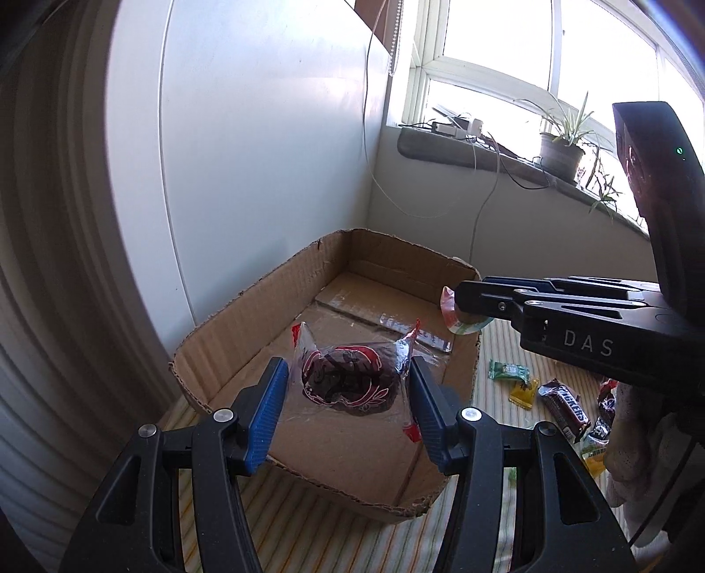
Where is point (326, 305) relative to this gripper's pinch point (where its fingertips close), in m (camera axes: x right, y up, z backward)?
(-0.021, 0.022, -0.152)

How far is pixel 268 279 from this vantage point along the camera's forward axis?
21.6 centimetres

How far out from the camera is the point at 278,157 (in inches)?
9.45

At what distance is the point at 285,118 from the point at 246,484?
0.309 m

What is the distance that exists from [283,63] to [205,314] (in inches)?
9.42

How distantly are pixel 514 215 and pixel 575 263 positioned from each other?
0.250 m

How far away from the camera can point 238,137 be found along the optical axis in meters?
0.175

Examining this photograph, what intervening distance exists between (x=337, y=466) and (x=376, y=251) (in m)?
0.238

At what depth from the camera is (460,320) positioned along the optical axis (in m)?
0.154

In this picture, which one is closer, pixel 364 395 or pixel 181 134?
pixel 364 395

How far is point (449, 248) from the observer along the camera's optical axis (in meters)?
0.692

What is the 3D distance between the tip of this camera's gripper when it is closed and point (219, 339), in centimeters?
10.2

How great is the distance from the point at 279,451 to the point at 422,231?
0.653 meters

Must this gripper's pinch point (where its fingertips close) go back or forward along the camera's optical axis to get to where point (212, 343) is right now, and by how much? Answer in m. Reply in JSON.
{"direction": "forward", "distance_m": 0.040}

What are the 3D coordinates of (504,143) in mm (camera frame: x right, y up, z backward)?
(793, 752, -1045)

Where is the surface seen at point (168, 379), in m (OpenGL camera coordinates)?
(-0.136, -0.065, -0.166)

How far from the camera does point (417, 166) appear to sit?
2.016 ft

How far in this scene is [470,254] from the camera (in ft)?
2.216

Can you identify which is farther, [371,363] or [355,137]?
[355,137]

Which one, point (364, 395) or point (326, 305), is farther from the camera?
point (326, 305)

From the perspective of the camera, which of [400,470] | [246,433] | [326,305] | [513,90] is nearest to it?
[246,433]

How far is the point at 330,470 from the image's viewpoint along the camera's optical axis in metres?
0.150

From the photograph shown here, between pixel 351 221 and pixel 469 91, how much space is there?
1.104 metres

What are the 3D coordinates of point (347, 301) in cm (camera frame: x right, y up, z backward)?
(0.1, -0.9, -29.1)

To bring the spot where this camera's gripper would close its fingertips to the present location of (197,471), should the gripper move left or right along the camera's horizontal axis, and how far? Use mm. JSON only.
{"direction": "left", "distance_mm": 38}

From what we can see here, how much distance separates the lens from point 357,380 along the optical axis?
10.4 cm

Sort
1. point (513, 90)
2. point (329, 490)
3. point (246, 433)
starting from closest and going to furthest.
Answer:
point (246, 433)
point (329, 490)
point (513, 90)
